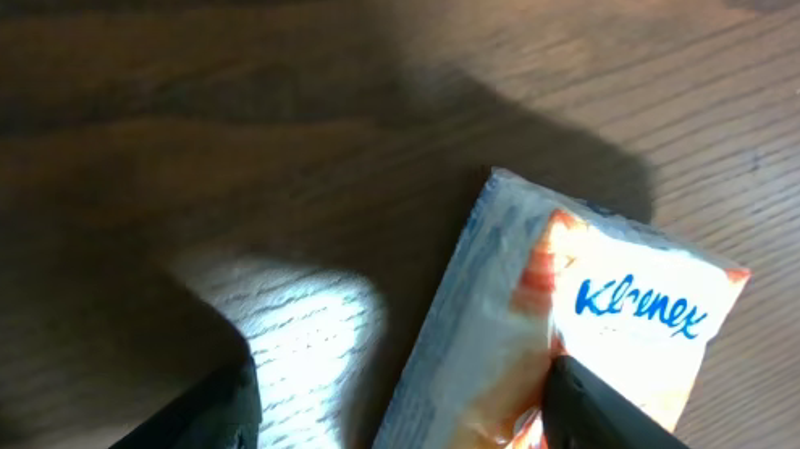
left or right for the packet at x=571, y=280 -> Measured against the claw, the packet at x=571, y=280 lies right.
